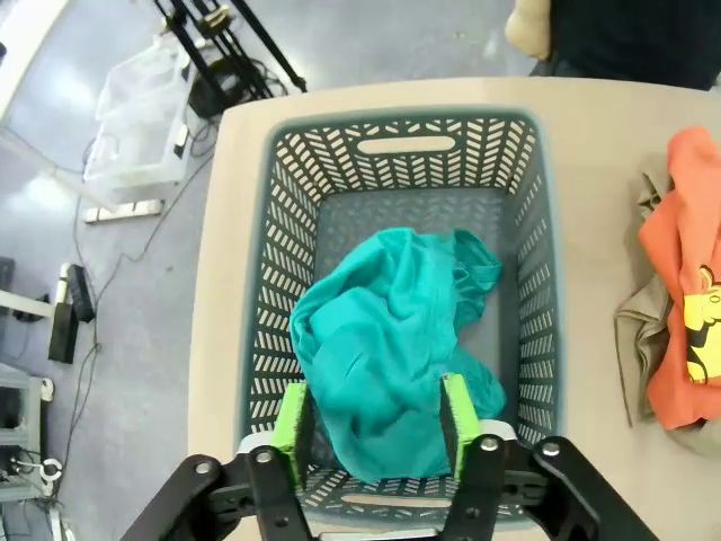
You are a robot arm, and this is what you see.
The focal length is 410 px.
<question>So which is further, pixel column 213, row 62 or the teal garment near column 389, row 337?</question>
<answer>Pixel column 213, row 62.</answer>
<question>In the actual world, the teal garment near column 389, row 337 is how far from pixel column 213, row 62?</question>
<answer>Roughly 1.93 m.</answer>
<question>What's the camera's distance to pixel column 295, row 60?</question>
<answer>Roughly 1.61 m.</answer>
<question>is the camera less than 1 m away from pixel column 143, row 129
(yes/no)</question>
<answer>No.</answer>
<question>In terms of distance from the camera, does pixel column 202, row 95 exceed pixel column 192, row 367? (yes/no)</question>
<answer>Yes.</answer>
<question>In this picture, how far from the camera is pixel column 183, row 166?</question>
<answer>Roughly 1.58 m.</answer>
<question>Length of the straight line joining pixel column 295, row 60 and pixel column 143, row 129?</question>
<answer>Roughly 0.80 m.</answer>
